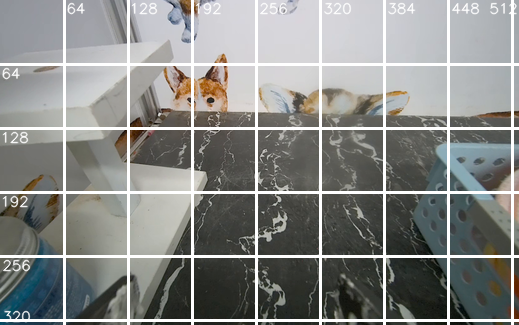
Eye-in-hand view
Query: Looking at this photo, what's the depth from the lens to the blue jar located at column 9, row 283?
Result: 92 mm
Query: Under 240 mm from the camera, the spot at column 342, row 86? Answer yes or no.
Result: no
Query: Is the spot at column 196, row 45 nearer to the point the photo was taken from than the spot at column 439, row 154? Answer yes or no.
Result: no
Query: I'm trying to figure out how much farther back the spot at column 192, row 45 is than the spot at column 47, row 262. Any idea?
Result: 294 mm
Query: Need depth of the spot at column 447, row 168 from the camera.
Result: 181 mm
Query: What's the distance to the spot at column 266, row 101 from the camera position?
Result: 465 mm
